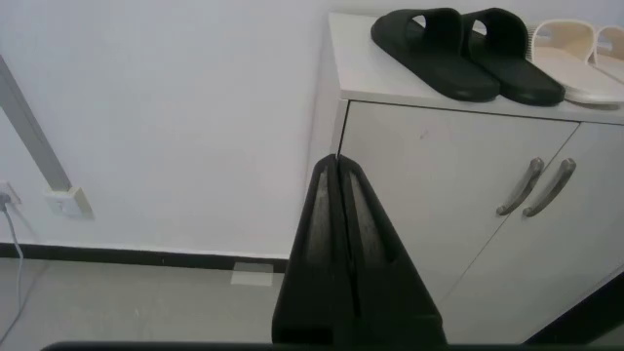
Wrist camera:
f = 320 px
real distance the handles located at column 527, row 183 to the black slippers located at column 458, row 54 (m) = 0.159
the handles located at column 527, row 183 distance from lens (m) = 0.336
depth at the black slippers located at column 458, row 54 (m) = 0.333
depth at point column 265, row 311 (m) = 0.802
